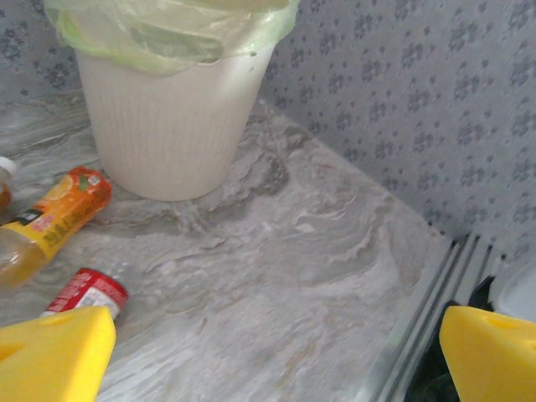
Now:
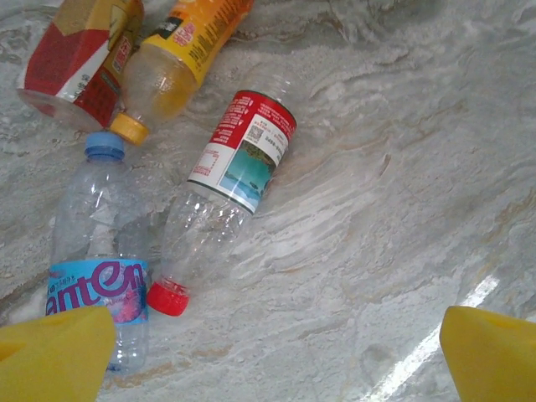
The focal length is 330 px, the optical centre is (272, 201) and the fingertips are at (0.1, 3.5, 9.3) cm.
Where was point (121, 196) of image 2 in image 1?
out of view
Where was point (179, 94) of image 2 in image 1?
[27, 268]
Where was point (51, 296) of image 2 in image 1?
out of view
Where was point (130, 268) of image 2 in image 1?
out of view
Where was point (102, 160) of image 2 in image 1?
out of view
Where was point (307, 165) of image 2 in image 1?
[138, 328]
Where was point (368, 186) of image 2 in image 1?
[188, 343]
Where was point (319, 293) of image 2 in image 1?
out of view
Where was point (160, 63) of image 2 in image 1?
[14, 243]
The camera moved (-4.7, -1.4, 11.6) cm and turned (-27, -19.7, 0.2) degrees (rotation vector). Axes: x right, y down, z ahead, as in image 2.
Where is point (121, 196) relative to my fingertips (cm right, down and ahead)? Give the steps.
Same point in image 1: out of view, so can't triangulate
Estimated depth ≈ 28.0 cm
Right of the camera = (x - centre x) * depth / focal length = (121 - 272) * 28.0 / 330 = -12.8 cm
Down from the camera = (y - centre y) * depth / focal length = (196 - 201) * 28.0 / 330 = -0.4 cm
Offset = (right, down, depth) - fingertips = (-12.8, -0.4, 28.0) - (0.1, 3.5, 9.3) = (-12.9, -3.9, 18.7) cm
Is that point where the fingertips would close? no
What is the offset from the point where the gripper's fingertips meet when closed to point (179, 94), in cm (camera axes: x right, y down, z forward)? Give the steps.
Same point in image 1: (27, 268)
Lens distortion: small, but the point shifts too little to triangulate reliably
Estimated depth ≈ 30.6 cm
Right of the camera = (x - centre x) * depth / focal length = (179 - 272) * 30.6 / 330 = -8.6 cm
Down from the camera = (y - centre y) * depth / focal length = (94 - 201) * 30.6 / 330 = -9.9 cm
Offset = (right, down, depth) - fingertips = (-8.6, -9.9, 30.6) - (0.1, 3.5, 9.3) = (-8.7, -13.4, 21.3) cm
Is that point where the fingertips would close? no
